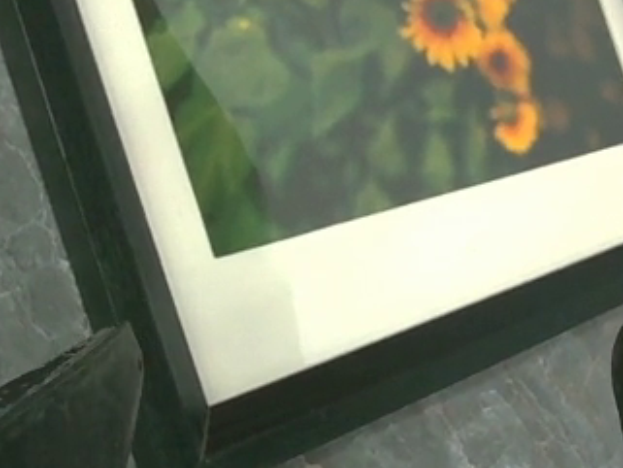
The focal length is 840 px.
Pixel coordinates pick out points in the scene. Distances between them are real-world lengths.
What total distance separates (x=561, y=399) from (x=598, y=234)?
0.081 m

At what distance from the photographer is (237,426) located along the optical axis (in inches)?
10.40

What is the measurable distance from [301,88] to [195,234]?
73 millimetres

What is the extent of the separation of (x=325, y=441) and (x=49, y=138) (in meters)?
0.131

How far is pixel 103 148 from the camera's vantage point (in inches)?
10.92

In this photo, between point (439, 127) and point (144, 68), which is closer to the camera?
point (144, 68)

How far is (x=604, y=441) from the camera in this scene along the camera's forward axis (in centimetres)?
37.2

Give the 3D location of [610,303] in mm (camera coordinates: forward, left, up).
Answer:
(366, -135, -31)

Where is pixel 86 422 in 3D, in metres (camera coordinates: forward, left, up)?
(0.125, 0.032, -0.027)

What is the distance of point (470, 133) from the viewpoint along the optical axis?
36.0 centimetres

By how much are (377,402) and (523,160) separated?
0.144m

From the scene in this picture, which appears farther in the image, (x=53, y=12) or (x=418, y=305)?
(x=418, y=305)

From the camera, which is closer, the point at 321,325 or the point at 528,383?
the point at 321,325

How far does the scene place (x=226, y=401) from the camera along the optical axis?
0.274m

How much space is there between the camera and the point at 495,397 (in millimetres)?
345

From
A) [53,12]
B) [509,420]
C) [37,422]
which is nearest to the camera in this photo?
[37,422]

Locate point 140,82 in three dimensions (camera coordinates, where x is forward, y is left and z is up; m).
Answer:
(0.290, 0.057, 0.051)

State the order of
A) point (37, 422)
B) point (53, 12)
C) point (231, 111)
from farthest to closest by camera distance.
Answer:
1. point (231, 111)
2. point (53, 12)
3. point (37, 422)

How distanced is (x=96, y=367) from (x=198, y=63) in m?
0.190

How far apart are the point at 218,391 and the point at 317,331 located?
0.145ft

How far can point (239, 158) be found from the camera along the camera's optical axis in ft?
0.988

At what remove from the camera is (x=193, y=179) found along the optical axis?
291mm

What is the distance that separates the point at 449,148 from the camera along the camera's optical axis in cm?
35.0
